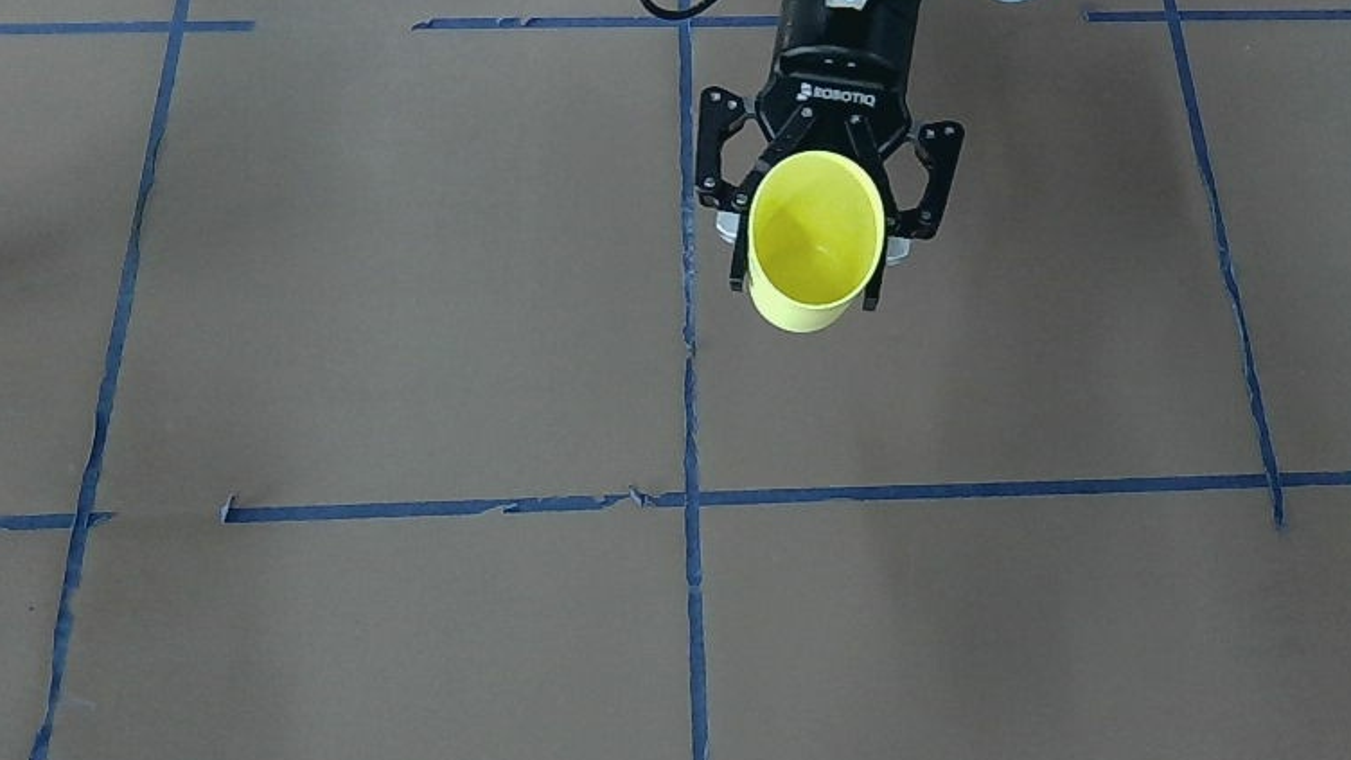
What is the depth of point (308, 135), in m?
0.936
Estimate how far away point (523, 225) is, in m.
0.914
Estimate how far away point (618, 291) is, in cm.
89.5
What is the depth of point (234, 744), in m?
0.756
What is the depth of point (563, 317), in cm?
88.4
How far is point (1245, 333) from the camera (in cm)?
90.7
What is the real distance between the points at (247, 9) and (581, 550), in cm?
51.9
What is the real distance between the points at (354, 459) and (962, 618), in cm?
42.1
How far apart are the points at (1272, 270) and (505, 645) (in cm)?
61.3
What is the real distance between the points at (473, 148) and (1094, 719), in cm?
59.9
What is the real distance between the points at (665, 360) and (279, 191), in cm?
31.8
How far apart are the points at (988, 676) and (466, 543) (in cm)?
35.1
